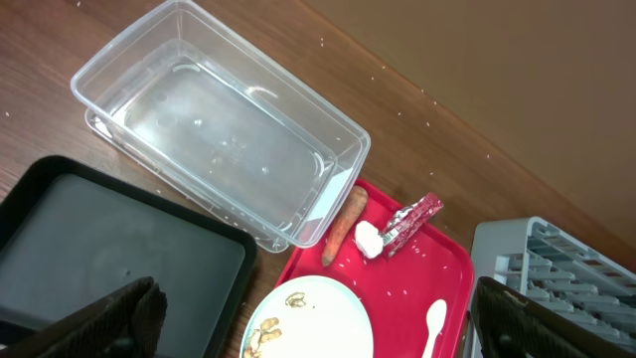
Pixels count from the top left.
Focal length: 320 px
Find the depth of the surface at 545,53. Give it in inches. approximately 19.3 in
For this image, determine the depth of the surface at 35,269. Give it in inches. approximately 14.0 in
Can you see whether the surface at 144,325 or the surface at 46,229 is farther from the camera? the surface at 46,229
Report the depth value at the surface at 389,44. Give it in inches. approximately 23.7 in
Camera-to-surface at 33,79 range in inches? approximately 16.3 in
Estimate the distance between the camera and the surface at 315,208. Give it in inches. approximately 18.2 in
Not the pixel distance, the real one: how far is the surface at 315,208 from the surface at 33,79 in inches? approximately 16.0 in
